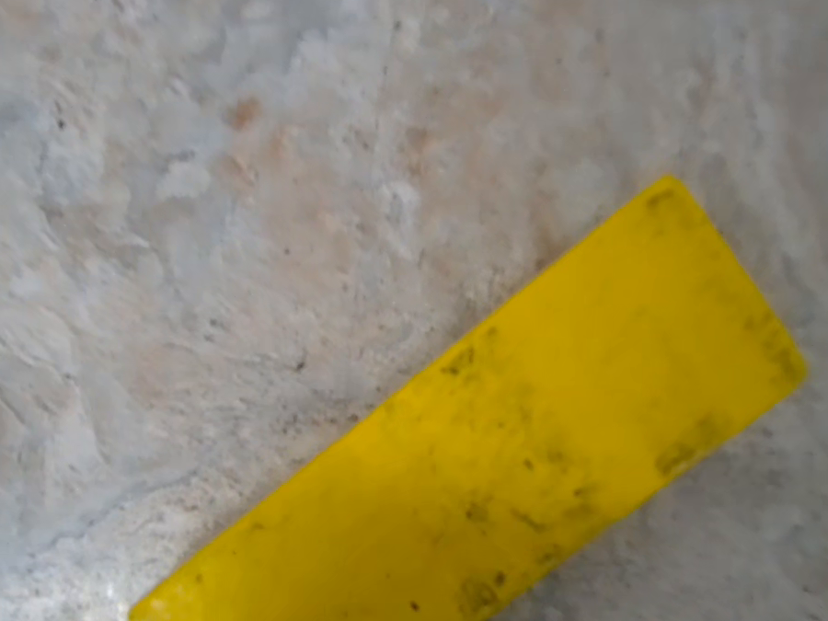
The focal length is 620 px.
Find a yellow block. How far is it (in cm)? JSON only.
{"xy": [637, 353], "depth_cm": 7.8}
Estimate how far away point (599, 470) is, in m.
0.080
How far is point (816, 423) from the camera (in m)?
0.092
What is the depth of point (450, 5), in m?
0.091
